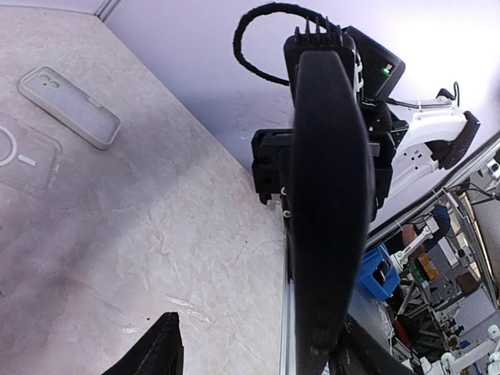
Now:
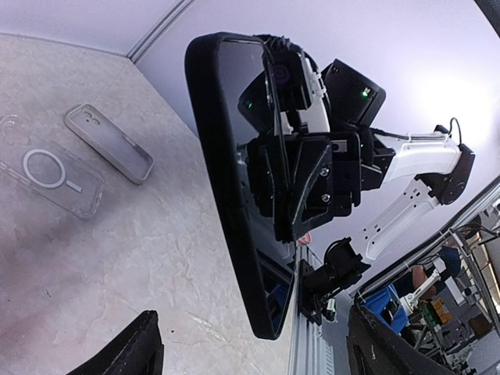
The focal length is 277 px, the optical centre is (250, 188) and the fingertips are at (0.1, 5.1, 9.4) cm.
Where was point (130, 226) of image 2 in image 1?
[93, 199]
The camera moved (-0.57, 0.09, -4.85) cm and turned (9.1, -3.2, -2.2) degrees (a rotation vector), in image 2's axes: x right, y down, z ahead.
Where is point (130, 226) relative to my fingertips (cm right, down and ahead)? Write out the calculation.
Match in image 1: (93, 199)
Lens distortion: too large to triangulate
Estimated depth ≈ 30.9 cm
Right of the camera ≈ -14.5 cm
Down from the camera ≈ 4.6 cm
Offset = (right, down, depth) − fingertips = (-14.5, 4.6, 30.9) − (0.1, 5.1, 9.4) = (-14.6, -0.5, 21.5) cm
Between the fingers? no
